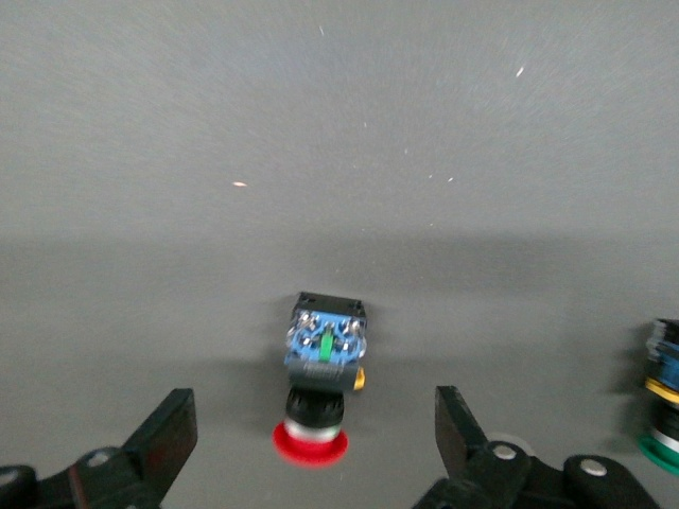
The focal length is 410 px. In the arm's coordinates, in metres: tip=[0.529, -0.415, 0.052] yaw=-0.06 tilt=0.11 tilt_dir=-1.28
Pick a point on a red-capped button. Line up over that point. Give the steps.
Red-capped button: at (318, 376)
Going straight down, the gripper lands at: (318, 383)
Gap right in the image: about 0.001 m
Gap up in the image: about 0.004 m
Image right, in the arm's axes = (cos(yaw), sin(yaw)) = (cos(-0.06), sin(-0.06)) = (0.998, -0.060)
Image up, in the arm's axes = (-sin(yaw), cos(yaw)) = (0.060, 0.998)
Move = gap right * image right + gap up * image up = 0.001 * (0.998, -0.060) + 0.004 * (0.060, 0.998) = (0.001, 0.004) m
Goal = tip + move = (0.529, -0.415) + (0.001, 0.004) = (0.530, -0.411) m
Distance to move = sqrt(0.001^2 + 0.004^2) = 0.004 m
Lined up before moving (within 0.02 m)? 0.004 < 0.02, so yes
